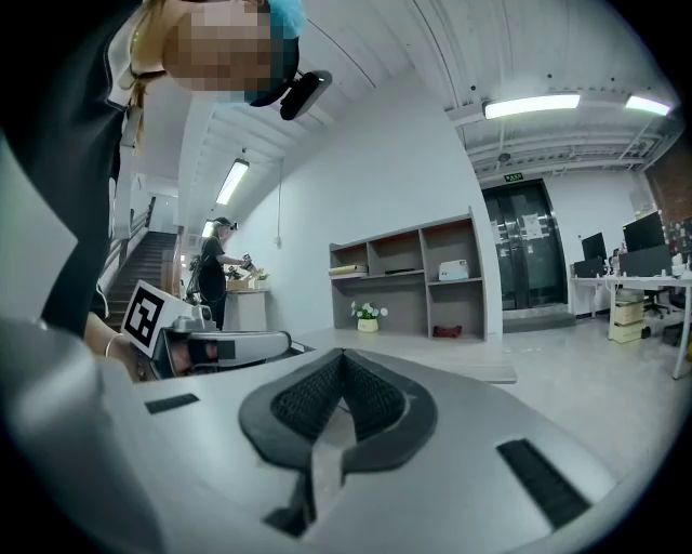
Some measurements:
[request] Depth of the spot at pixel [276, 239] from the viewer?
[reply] 1929 mm
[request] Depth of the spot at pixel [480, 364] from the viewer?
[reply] 399 mm
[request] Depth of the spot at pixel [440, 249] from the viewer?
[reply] 807 mm
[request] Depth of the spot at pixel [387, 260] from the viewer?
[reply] 1001 mm
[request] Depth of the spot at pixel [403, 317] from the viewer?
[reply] 925 mm
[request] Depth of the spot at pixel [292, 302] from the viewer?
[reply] 1685 mm
